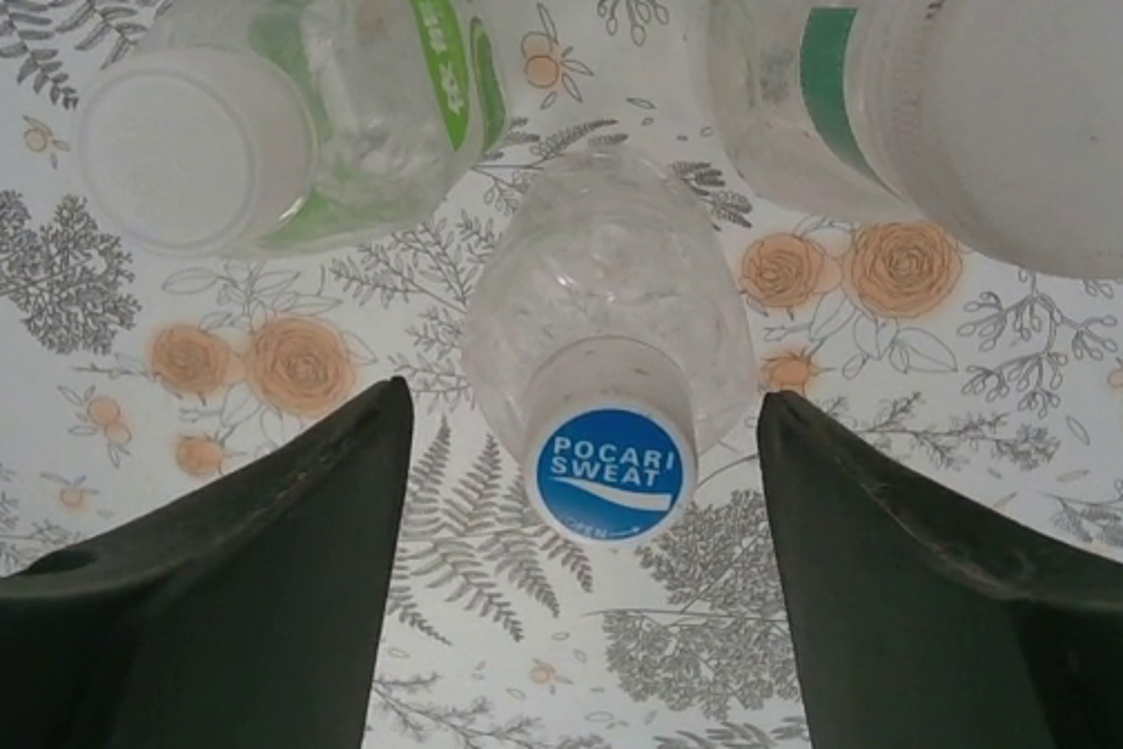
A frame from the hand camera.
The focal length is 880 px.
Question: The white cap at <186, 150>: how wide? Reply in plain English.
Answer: The true width of the white cap at <186, 150> is 35 millimetres.

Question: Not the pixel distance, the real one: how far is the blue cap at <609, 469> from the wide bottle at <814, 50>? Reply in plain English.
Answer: As the crow flies, the blue cap at <609, 469> to the wide bottle at <814, 50> is 72 millimetres.

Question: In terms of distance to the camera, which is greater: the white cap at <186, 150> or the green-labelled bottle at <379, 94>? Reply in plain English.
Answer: Measured from the camera, the farther of the white cap at <186, 150> and the green-labelled bottle at <379, 94> is the green-labelled bottle.

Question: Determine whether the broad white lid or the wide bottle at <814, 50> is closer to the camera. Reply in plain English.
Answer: Looking at the broad white lid and the wide bottle at <814, 50>, the camera sits closer to the broad white lid.

